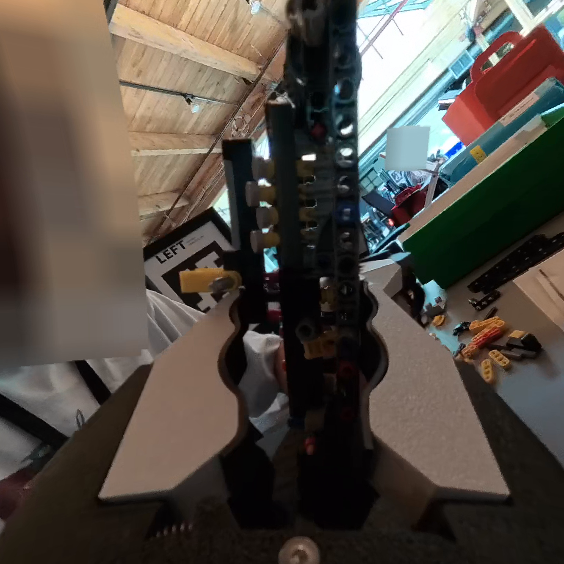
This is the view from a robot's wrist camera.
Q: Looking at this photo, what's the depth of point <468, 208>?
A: 474 millimetres
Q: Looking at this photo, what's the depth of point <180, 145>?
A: 5023 millimetres
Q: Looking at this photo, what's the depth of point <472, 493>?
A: 55 millimetres
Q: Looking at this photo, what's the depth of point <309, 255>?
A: 121 millimetres
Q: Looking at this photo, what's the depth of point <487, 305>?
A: 374 millimetres
